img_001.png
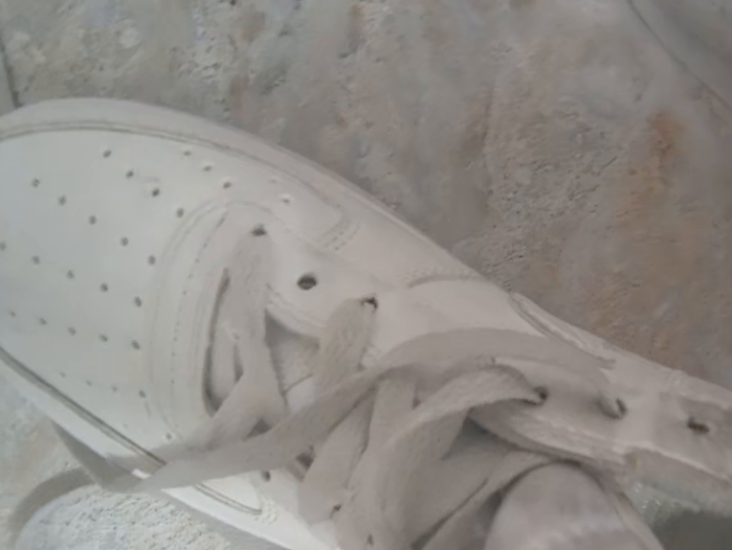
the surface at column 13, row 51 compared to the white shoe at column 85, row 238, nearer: white shoe at column 85, row 238
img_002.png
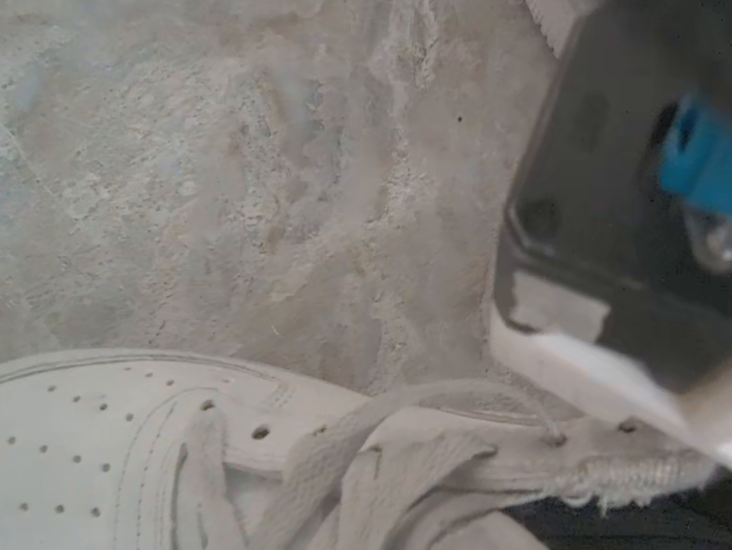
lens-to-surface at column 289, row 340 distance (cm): 22
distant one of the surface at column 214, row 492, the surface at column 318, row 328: surface at column 318, row 328
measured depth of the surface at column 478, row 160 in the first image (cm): 19
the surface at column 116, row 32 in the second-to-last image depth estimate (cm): 20
